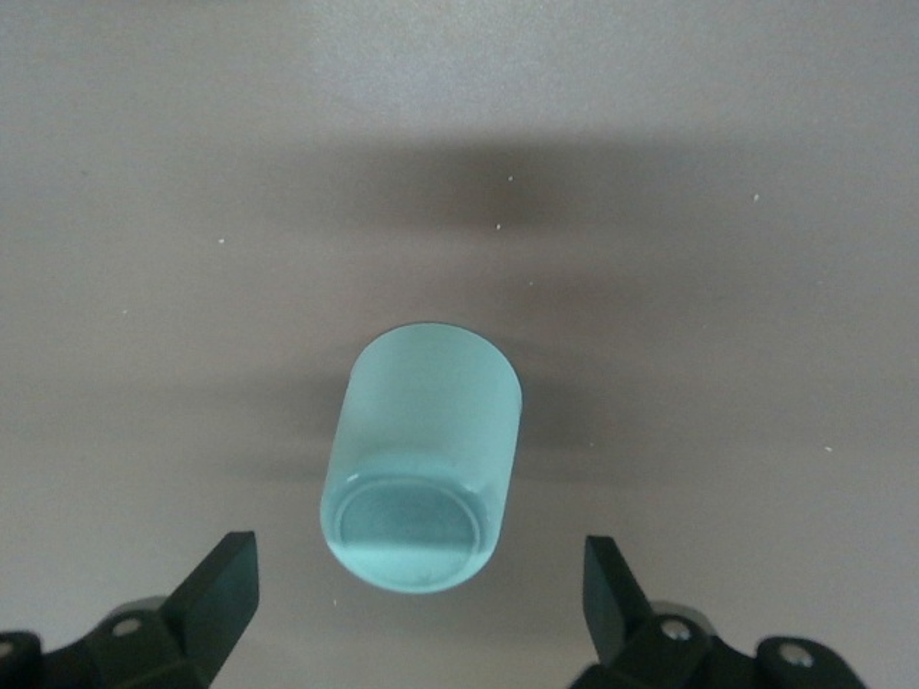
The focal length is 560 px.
[INFO] the light blue cup - width (centimetres): 6.1
[INFO] depth to the light blue cup (centimetres): 17.2
[INFO] object length the light blue cup (centimetres): 10.2
